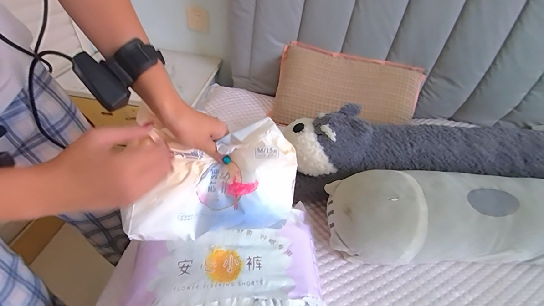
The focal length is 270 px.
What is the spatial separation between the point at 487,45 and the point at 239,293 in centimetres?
91.7

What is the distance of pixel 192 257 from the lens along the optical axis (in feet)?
1.362

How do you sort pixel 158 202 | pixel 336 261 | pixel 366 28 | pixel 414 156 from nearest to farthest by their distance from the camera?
pixel 158 202 < pixel 336 261 < pixel 414 156 < pixel 366 28

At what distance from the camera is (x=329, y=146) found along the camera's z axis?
22.73 inches

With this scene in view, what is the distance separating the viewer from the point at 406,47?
815mm

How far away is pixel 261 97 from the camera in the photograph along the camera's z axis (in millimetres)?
967

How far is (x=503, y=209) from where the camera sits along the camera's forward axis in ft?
1.576

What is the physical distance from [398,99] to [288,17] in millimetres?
426

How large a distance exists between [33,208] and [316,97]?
73.5cm

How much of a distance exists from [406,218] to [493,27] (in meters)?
0.650

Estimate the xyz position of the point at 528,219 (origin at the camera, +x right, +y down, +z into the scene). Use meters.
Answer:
(0.463, 0.120, 0.479)

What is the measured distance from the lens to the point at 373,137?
619 millimetres

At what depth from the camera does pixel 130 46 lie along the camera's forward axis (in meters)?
0.321

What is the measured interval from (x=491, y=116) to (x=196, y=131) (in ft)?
3.213

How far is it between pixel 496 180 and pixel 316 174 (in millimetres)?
350

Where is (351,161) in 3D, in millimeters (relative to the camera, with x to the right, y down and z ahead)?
(172, 19, 573)

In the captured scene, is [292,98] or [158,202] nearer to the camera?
[158,202]

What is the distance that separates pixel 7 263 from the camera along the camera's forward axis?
388 mm

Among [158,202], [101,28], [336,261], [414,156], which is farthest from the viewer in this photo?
[414,156]

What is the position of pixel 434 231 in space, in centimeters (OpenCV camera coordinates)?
(29.5, 14.3, 48.2)

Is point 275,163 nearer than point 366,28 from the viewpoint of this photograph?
Yes

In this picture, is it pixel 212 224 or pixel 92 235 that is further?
pixel 92 235

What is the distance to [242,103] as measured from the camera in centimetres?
91.4
